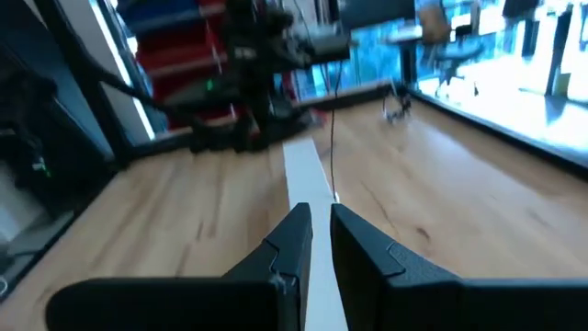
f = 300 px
the spot at column 210, row 209 range from camera:
18.2 inches
the spot at column 555, row 49 camera distance:
111.3 inches
the spot at column 136, row 242 to the spot at column 555, row 49 straight line:
151.1 inches
